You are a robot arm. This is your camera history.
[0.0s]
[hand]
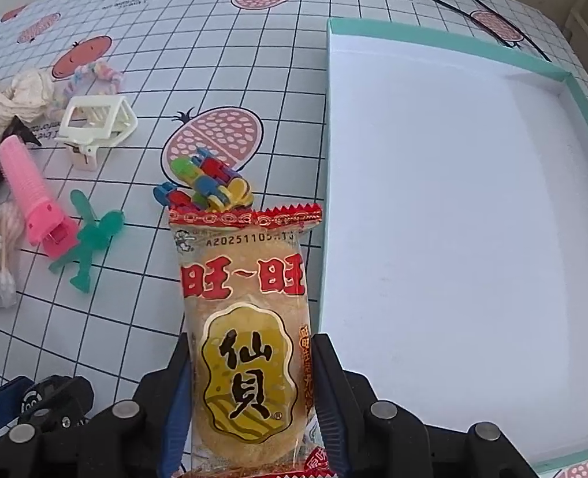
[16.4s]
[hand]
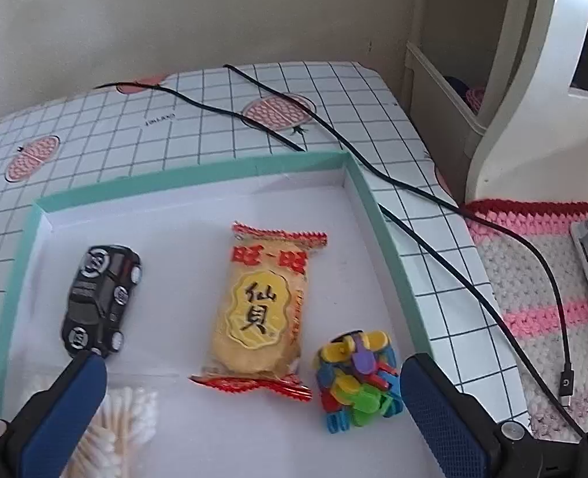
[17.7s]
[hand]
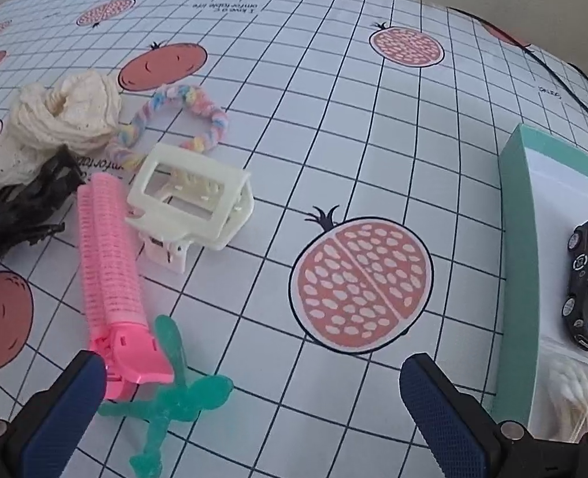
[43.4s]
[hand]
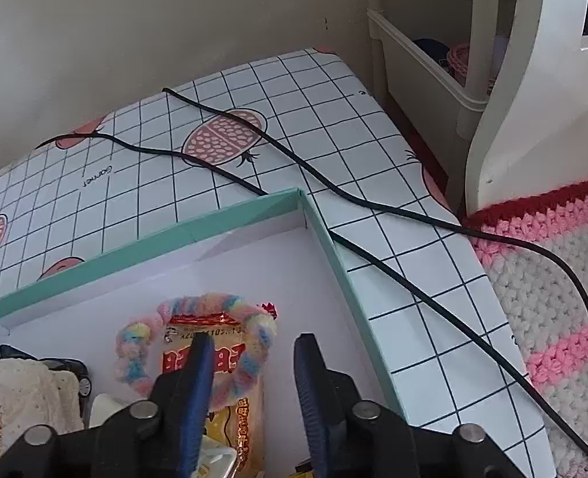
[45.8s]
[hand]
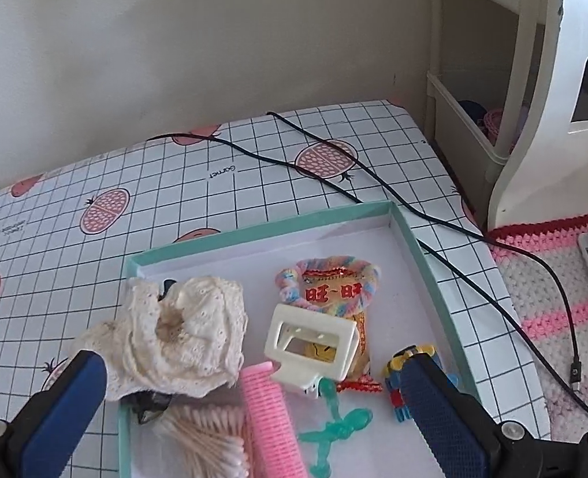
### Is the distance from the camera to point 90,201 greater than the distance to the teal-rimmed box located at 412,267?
yes

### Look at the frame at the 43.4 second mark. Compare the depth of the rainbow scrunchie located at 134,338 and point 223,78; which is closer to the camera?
The rainbow scrunchie located at 134,338 sits closer.

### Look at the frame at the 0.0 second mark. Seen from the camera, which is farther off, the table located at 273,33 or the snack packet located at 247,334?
The table, it's more distant.

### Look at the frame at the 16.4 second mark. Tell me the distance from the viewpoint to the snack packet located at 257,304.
Close to 16.9 centimeters.

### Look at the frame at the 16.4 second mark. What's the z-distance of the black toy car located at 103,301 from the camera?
It's about 16.8 centimeters away.

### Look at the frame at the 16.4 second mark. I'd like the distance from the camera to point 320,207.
Depth: 24.4 centimeters.

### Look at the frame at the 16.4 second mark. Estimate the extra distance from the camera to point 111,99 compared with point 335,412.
19.5 centimeters, approximately.

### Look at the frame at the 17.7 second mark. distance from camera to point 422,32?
Maybe 27.4 centimeters.

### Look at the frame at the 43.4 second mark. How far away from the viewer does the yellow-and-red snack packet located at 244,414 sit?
Looks like 12.9 centimeters.

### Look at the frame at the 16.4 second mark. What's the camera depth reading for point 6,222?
Its depth is about 23.7 centimeters.

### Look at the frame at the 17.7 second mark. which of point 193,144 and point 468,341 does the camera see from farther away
point 193,144

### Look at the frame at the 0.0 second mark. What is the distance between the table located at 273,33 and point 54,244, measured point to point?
Around 24.5 centimeters.

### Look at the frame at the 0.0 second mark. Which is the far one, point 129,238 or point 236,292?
Point 129,238 is the more distant one.

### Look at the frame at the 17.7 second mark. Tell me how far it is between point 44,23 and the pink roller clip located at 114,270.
roughly 42.5 centimeters

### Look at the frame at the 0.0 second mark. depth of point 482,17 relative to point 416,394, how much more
14.6 centimeters.

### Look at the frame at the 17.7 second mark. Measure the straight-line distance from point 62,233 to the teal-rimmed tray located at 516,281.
~23.9 centimeters

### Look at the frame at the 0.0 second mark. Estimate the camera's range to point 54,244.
18.2 centimeters from the camera.

